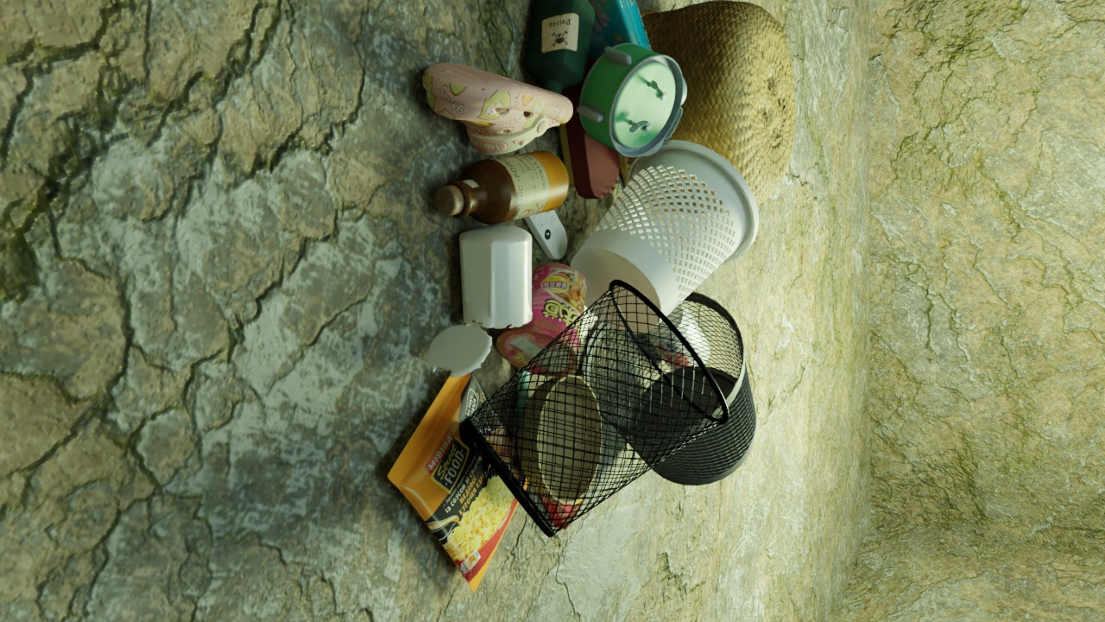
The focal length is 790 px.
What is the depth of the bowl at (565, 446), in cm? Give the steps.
Endpoints: (569, 375), (563, 502)
Physical size ≈ 15.3 cm
Size in the image = √((569 - 563)² + (502 - 375)²) = 127 px
Depth = focal length · physical size / size in the image = 790 · 15.3 / 127 = 95.2 cm
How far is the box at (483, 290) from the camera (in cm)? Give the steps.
Endpoints: (509, 224), (466, 374)
Physical size ≈ 16.0 cm
Size in the image = √((509 - 466)² + (374 - 224)²) = 156 px
Depth = focal length · physical size / size in the image = 790 · 16.0 / 156 = 81.0 cm
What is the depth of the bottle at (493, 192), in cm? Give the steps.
Endpoints: (434, 200), (568, 179)
Physical size ≈ 14.3 cm
Size in the image = √((568 - 434)² + (200 - 179)²) = 136 px
Depth = focal length · physical size / size in the image = 790 · 14.3 / 136 = 83.1 cm
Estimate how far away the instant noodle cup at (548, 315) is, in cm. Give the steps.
Endpoints: (569, 266), (515, 367)
Physical size ≈ 13.4 cm
Size in the image = √((569 - 515)² + (367 - 266)²) = 115 px
Depth = focal length · physical size / size in the image = 790 · 13.4 / 115 = 92.1 cm
